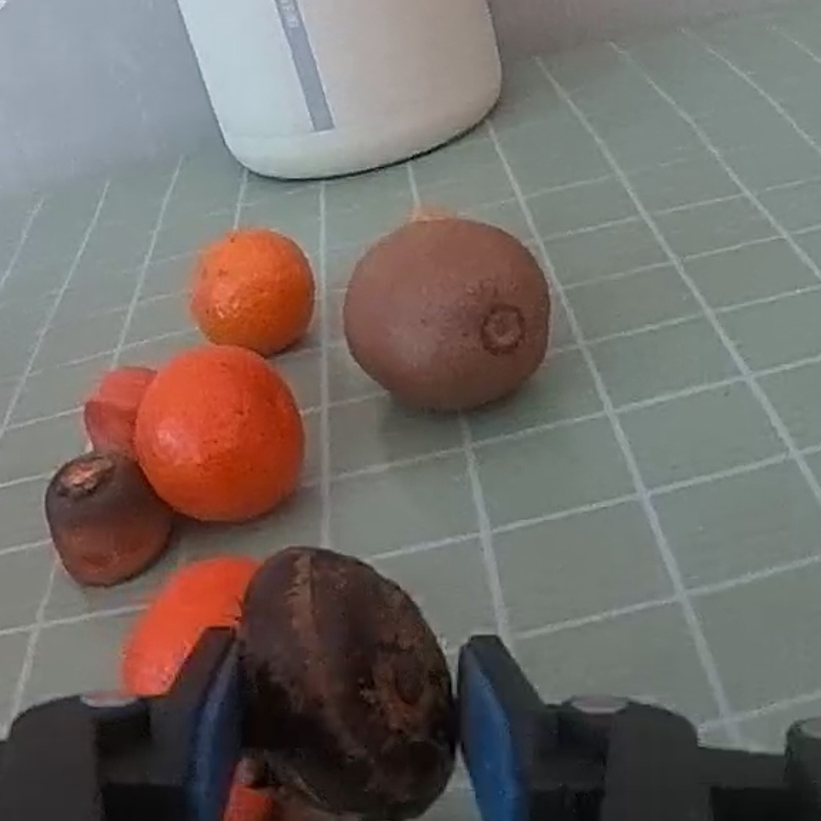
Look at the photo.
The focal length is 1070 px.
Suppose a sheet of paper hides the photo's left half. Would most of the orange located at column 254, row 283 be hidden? Yes
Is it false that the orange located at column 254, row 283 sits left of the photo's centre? No
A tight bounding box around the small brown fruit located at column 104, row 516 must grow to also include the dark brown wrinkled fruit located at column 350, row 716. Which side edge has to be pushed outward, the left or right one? Right
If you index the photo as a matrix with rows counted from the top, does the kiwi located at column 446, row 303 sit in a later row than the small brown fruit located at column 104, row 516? No
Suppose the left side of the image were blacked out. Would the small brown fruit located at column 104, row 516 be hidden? Yes
